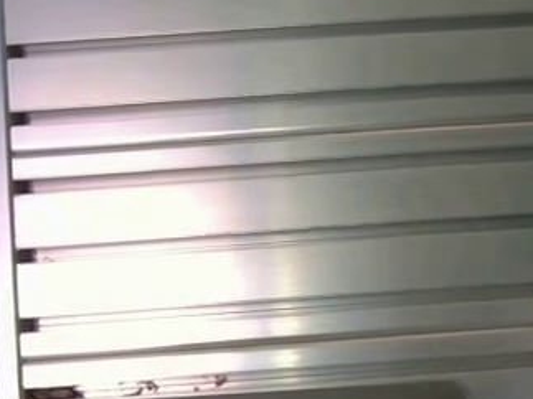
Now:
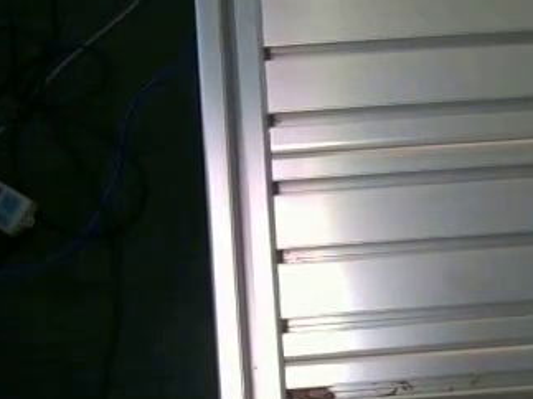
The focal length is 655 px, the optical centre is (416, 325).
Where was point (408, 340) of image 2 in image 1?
[153, 340]
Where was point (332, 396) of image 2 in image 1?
[76, 396]
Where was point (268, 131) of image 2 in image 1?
[9, 129]
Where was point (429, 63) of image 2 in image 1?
[175, 61]
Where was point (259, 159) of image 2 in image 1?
[1, 157]
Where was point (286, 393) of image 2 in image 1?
[24, 392]
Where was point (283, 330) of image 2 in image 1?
[22, 330]
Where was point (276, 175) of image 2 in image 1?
[17, 174]
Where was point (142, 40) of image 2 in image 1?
hidden
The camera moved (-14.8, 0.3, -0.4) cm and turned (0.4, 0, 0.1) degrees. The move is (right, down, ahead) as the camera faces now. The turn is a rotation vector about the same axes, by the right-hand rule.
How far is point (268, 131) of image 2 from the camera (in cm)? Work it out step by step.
Match in image 1: (9, 129)
Lens distortion: too large to triangulate
Depth ≈ 37.8 cm
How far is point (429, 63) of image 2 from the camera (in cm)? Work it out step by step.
Match in image 1: (175, 61)
Lens distortion: small
Without the rotation = (175, 61) rotated by (-0.4, 0, -0.1) degrees = (175, 67)
Shift in x = 175 - 429 = -254 px
Pixels from centre = 175 - 416 = -241 px
Depth = (focal length * move right - pixels from centre * move ahead) / shift = (655 * (-14.8) - (-241) * (-0.4)) / (-254) = (-9694 - 96.4) / (-254) = -9790.4 / (-254) = 38.5 cm
